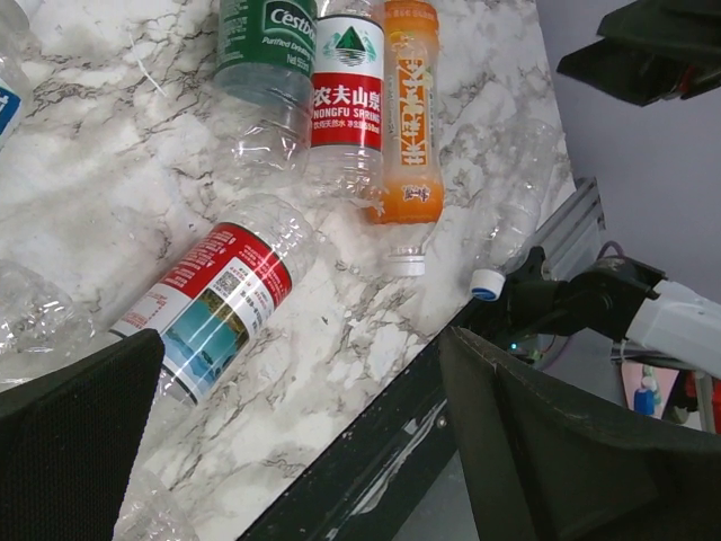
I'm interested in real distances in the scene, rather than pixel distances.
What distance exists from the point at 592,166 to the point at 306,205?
0.572m

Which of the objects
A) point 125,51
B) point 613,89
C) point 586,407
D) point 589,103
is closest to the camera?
point 586,407

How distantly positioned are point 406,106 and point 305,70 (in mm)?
109

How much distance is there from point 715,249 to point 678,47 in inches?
20.30

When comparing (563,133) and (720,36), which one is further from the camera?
(563,133)

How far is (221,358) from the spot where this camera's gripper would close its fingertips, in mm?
130

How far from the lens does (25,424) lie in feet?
0.251

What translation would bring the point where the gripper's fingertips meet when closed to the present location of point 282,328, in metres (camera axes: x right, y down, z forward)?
(-0.041, 0.023, 0.217)

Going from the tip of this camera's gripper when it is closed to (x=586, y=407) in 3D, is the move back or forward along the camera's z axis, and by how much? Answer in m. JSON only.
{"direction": "back", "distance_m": 0.060}

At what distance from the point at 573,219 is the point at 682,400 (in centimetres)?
99.2

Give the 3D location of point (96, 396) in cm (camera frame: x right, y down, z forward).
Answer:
(-5.8, 2.7, 10.1)

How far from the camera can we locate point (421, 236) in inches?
19.15

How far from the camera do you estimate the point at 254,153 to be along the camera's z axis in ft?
1.106

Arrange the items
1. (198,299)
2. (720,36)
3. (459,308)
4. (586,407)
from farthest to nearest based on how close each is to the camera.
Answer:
(459,308), (720,36), (198,299), (586,407)

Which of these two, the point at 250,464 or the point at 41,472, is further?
the point at 250,464

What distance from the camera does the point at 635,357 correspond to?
0.841m

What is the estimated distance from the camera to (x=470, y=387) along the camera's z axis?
12.4 centimetres

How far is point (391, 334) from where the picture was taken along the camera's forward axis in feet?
1.485

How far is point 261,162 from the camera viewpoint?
33.9 cm

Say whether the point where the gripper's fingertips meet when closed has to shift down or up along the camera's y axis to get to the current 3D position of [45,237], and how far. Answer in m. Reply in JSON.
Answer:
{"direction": "up", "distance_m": 0.038}

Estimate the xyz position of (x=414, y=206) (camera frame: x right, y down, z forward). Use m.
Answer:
(0.041, -0.050, 0.389)

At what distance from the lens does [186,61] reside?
1.020ft

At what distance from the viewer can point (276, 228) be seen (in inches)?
11.32

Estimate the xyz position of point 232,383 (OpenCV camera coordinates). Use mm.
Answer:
(-89, 79, 333)

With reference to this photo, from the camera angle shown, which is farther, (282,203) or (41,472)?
(282,203)

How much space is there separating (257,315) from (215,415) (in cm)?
9.5

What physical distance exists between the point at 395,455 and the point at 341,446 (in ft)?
0.234
